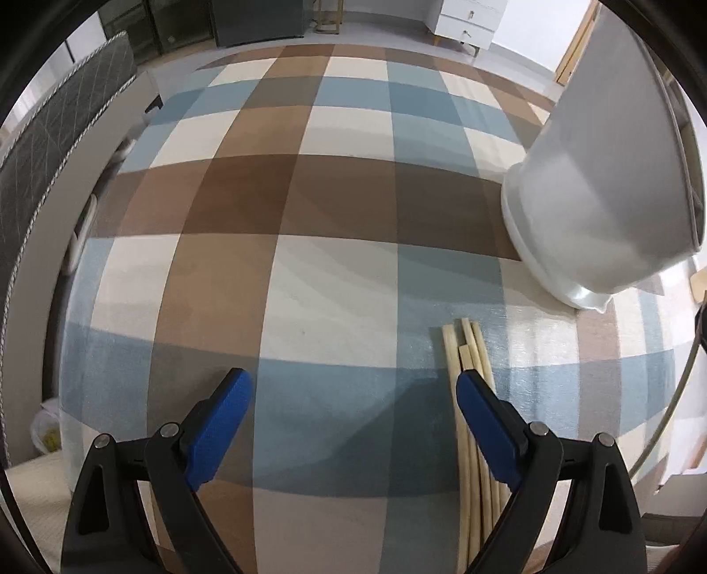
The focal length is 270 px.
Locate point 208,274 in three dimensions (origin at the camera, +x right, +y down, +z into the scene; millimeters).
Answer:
(-75, -14, 127)

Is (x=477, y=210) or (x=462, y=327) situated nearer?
(x=462, y=327)

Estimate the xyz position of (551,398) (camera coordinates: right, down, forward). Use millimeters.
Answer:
(115, 56, 119)

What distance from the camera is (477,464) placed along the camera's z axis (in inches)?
4.06

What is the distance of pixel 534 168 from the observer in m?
0.11

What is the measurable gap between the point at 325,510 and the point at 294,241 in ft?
0.44

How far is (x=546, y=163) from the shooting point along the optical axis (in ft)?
0.31

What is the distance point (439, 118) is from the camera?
181 mm

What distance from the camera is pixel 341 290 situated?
0.425 ft

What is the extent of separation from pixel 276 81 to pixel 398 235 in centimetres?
20.4

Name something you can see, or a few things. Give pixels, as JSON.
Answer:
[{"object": "holder", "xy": [610, 177]}]

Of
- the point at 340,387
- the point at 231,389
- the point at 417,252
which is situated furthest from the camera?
the point at 417,252

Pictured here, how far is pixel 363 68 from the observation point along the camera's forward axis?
0.20m

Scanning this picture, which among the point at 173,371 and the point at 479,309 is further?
the point at 479,309

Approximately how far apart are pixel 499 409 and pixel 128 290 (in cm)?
19.1

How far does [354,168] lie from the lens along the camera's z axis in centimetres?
15.4

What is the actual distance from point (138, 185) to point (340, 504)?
242 millimetres

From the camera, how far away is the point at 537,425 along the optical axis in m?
0.07
